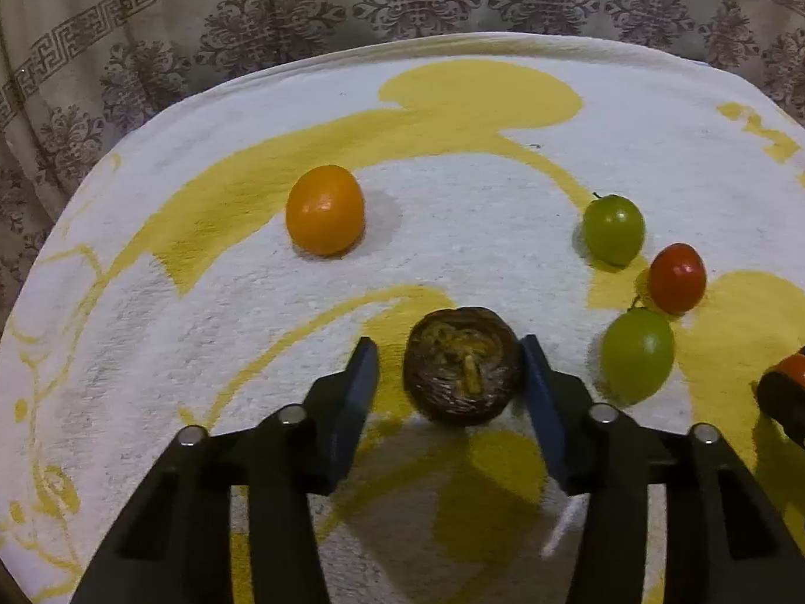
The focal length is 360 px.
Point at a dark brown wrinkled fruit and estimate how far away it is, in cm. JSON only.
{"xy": [462, 369], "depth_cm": 10.2}
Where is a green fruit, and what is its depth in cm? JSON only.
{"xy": [638, 346], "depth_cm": 10.1}
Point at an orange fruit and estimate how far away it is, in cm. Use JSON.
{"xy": [326, 201], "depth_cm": 14.4}
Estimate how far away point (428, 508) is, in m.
0.092
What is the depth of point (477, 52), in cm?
30.6
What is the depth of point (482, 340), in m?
0.109
